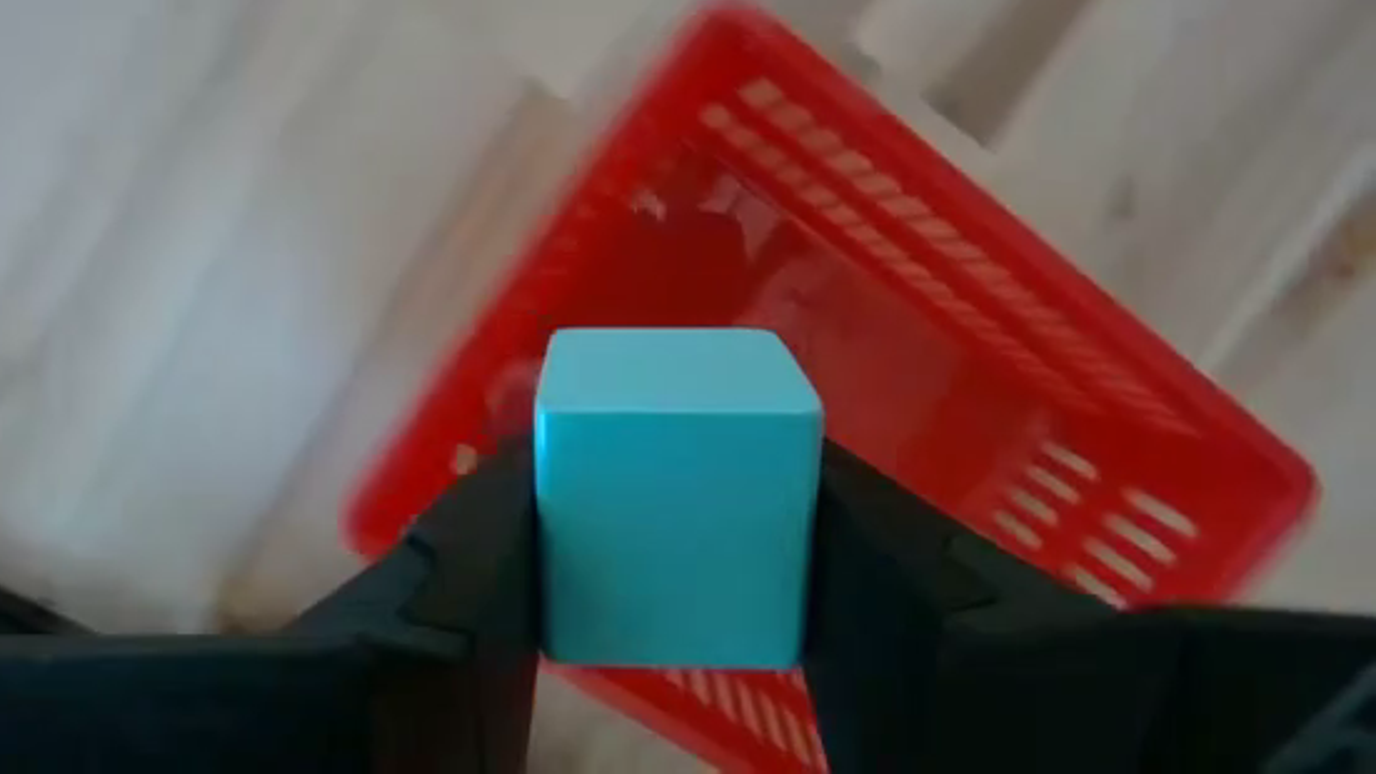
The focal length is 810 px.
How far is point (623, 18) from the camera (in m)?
0.182
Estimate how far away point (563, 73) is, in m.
0.184
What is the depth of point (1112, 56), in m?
0.192
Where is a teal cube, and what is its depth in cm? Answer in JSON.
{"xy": [675, 495], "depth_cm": 8.4}
